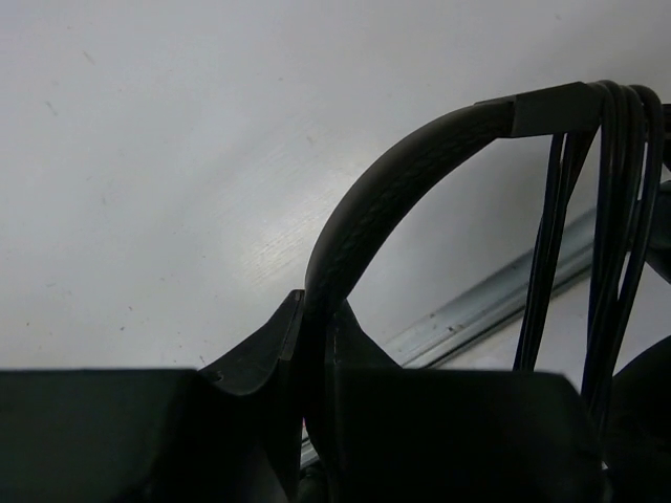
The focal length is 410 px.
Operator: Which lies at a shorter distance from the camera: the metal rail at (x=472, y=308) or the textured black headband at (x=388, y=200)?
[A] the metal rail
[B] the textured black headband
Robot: [B]
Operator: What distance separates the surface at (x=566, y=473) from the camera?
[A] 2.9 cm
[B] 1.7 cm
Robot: [A]
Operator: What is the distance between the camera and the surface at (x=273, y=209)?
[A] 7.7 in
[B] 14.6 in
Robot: [B]
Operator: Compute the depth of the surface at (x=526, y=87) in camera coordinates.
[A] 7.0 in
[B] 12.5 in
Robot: [B]
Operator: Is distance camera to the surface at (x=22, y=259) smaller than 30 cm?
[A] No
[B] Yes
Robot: [A]
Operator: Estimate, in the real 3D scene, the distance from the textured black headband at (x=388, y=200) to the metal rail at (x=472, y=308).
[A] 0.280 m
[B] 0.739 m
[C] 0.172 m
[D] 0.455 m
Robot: [A]
